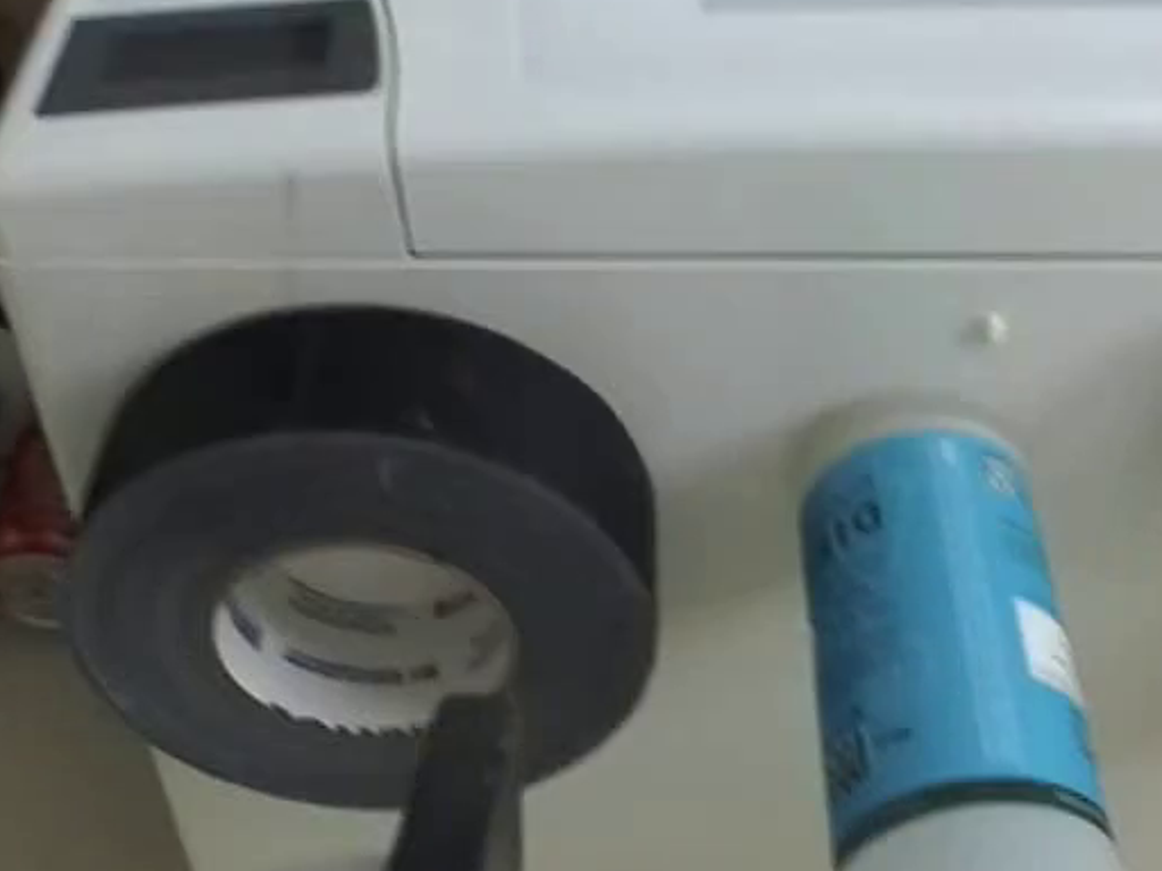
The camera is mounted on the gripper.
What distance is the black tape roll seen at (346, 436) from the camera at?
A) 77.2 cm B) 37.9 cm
B
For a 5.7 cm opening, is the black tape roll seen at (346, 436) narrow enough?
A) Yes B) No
B
